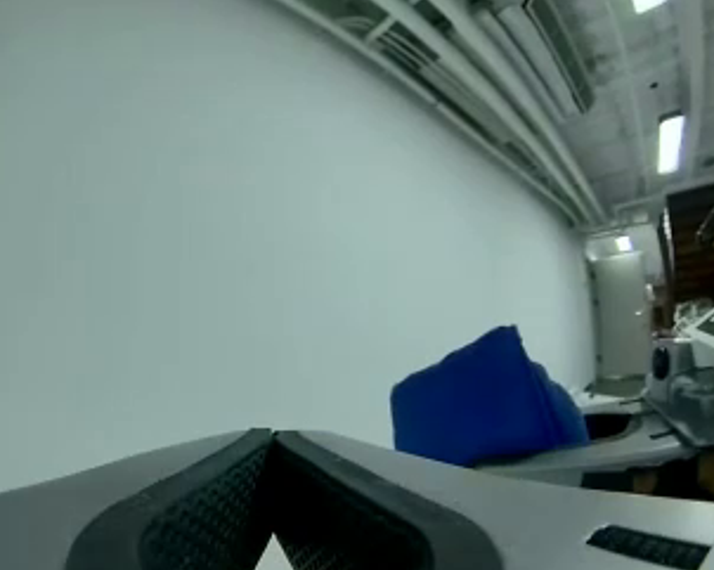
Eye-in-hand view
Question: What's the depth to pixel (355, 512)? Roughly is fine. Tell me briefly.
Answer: The camera is 8 cm from pixel (355, 512).

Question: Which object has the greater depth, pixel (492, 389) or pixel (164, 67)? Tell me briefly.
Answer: Farther: pixel (164, 67)

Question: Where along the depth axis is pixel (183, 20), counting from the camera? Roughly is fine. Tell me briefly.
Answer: Pixel (183, 20) sits about 95 cm away.

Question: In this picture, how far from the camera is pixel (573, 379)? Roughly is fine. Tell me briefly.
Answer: Its depth is about 379 cm.

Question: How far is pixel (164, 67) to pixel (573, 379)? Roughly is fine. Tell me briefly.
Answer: Close to 450 cm.

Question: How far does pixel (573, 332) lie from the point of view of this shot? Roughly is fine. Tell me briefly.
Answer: 392 cm.

